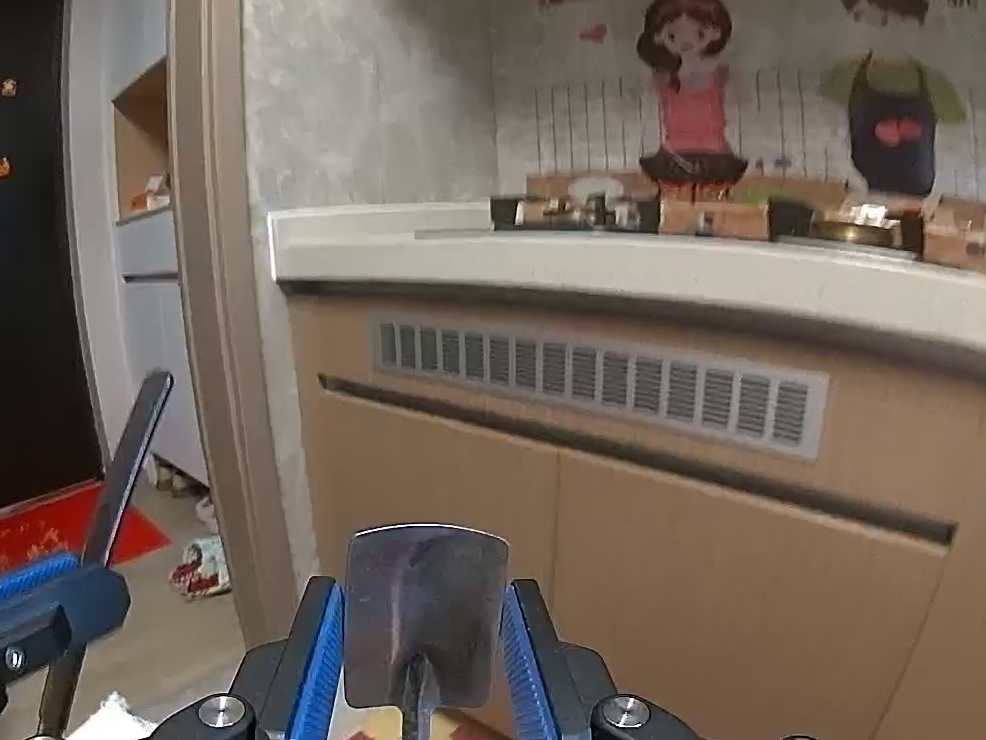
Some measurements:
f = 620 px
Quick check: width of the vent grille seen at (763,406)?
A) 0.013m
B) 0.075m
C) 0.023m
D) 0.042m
B

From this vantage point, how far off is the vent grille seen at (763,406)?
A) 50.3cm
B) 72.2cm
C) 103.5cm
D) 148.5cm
A

